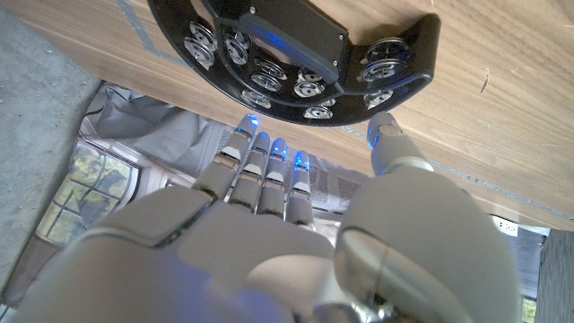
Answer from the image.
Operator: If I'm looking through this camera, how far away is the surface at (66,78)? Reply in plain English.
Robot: Looks like 43.2 centimeters.
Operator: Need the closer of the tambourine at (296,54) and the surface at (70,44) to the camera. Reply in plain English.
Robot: That would be the tambourine at (296,54).
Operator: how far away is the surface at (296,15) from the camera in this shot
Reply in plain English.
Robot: Roughly 15.3 centimeters.
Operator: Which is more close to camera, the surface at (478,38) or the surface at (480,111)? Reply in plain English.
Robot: the surface at (478,38)
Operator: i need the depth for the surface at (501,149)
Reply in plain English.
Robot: I'd estimate 29.7 centimeters.
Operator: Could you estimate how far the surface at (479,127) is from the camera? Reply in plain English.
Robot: I'd say 26.1 centimeters.
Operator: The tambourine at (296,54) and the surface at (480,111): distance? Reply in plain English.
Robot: 23.2 centimeters or so.
